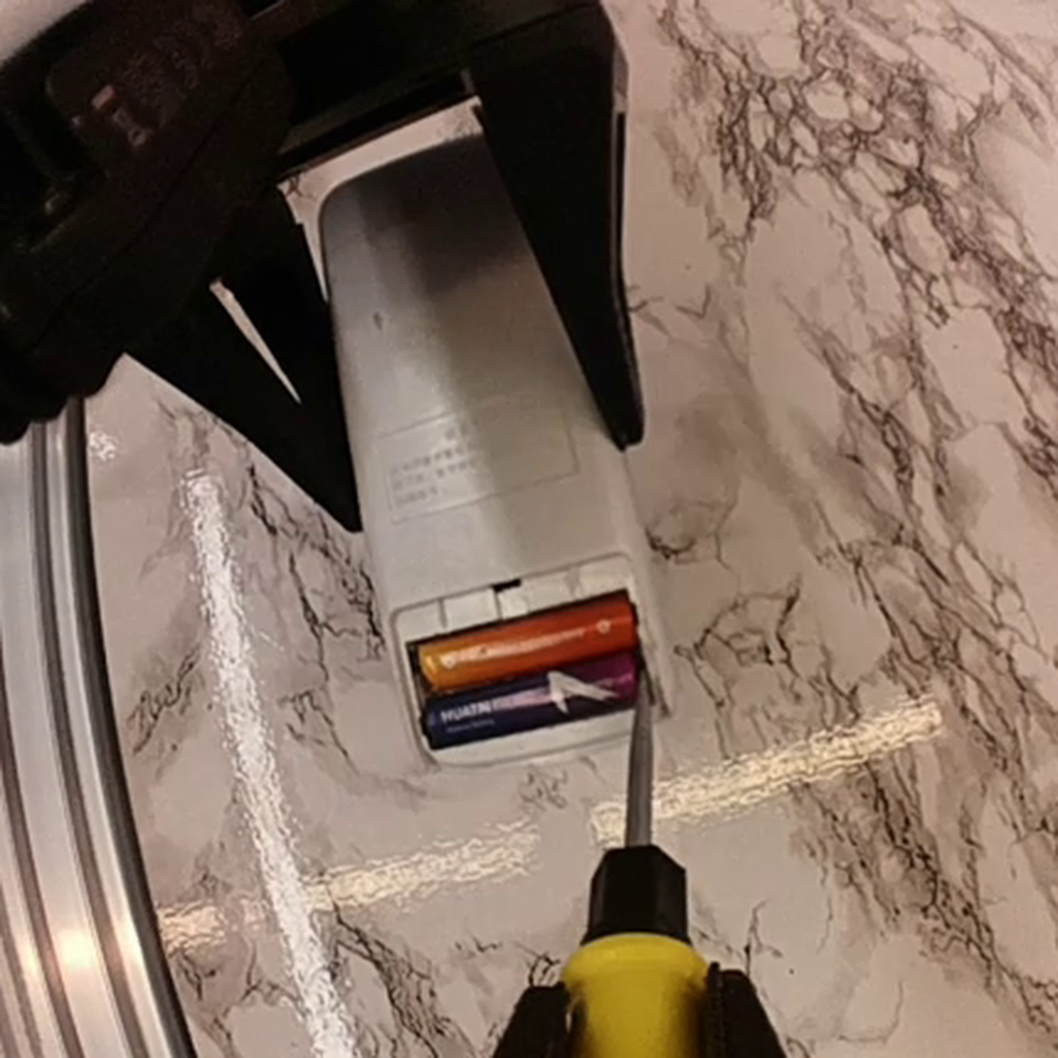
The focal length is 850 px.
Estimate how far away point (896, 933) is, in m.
0.268
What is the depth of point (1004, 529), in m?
0.310
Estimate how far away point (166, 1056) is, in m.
0.241
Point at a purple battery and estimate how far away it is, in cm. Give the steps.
Location: (593, 689)
Edge pixels: (423, 729), (636, 678)
Size in pixels = √((636 - 423)² + (729 - 678)²) = 219 px
True size ≈ 4.3 cm
Depth = focal length · true size / size in pixels = 850 · 4.3 / 219 = 16.7 cm
